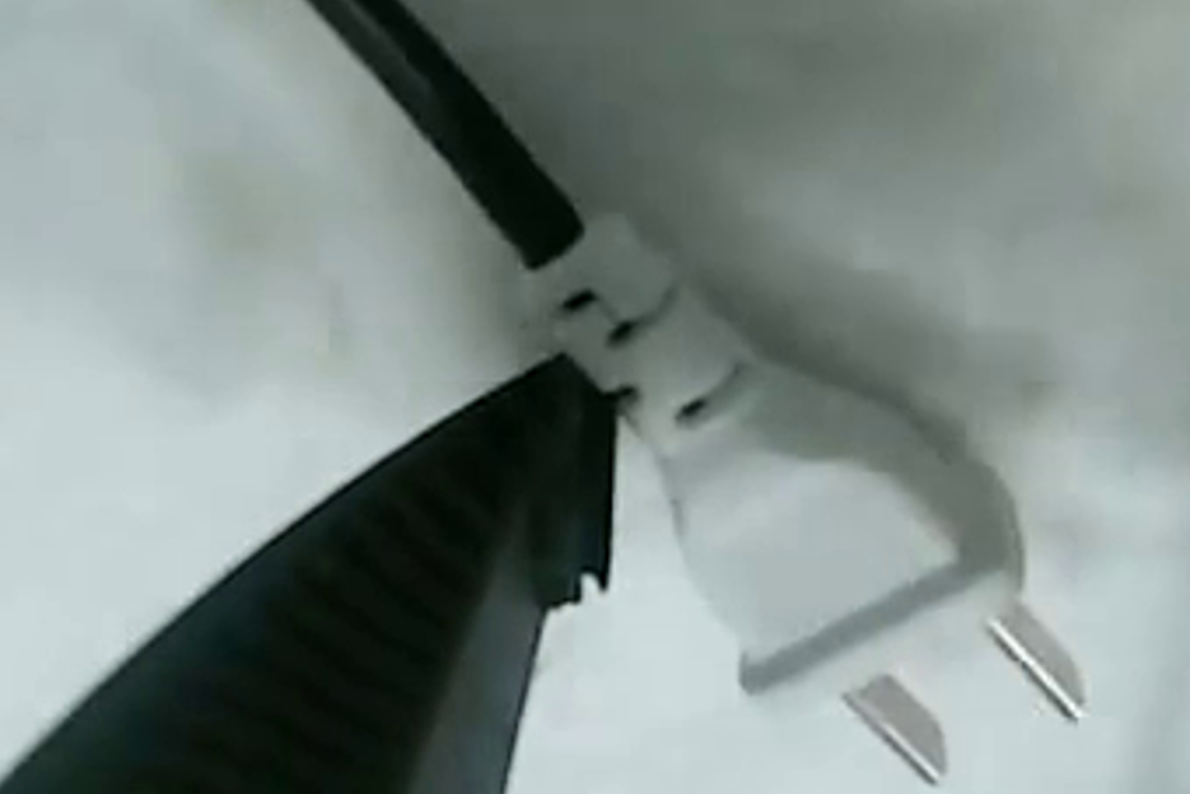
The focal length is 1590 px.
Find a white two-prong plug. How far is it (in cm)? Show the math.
Pixel: (845, 536)
Edges: (685, 551), (918, 423)
Size in the image = sqrt((918 - 685)^2 + (551 - 423)^2) = 266 px
Actual size: about 2.0 cm
Depth = focal length * actual size / size in the image = 1590 * 2.0 / 266 = 12.0 cm
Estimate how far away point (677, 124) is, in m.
0.112
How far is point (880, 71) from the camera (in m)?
0.111
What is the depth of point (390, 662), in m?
0.095
